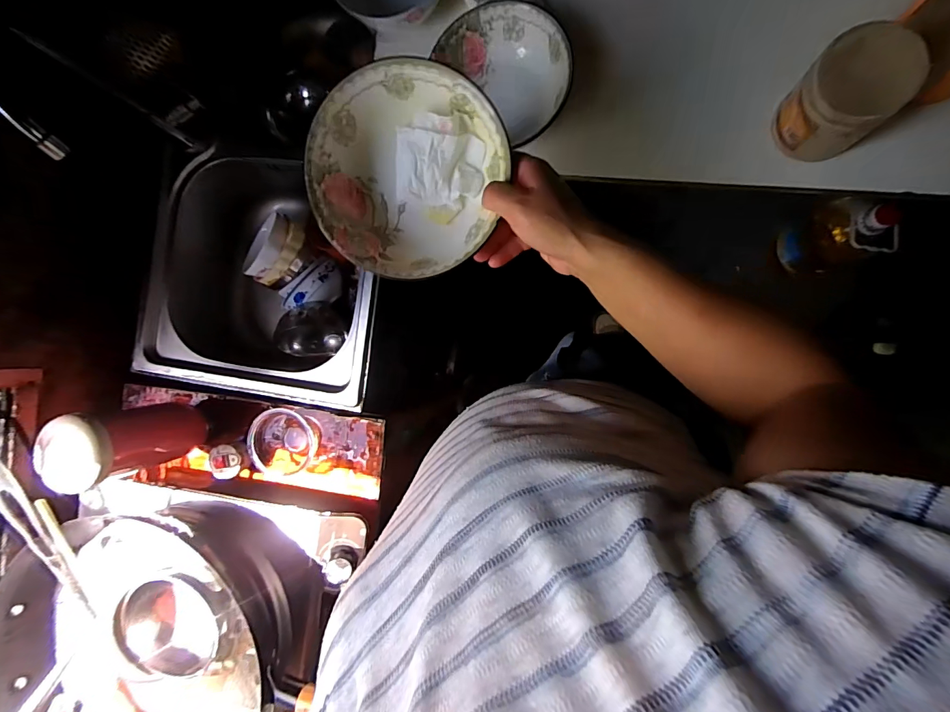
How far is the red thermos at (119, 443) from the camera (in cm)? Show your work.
Opposite edges: (34, 468), (199, 410)
Real size across the view ≈ 22.0 cm
Size in the image = √((199 − 34)² + (468 − 410)²) = 175 px
Focal length ≈ 420 px
Depth = focal length × real size ÷ size in the image = 420 × 22.0 ÷ 175 = 52.8 cm
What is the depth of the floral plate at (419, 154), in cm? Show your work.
Opposite edges: (407, 56), (407, 279)
Real size across the view ≈ 19.0 cm
Size in the image = 279 − 56 = 223 px
Depth = focal length × real size ÷ size in the image = 420 × 19.0 ÷ 223 = 35.8 cm
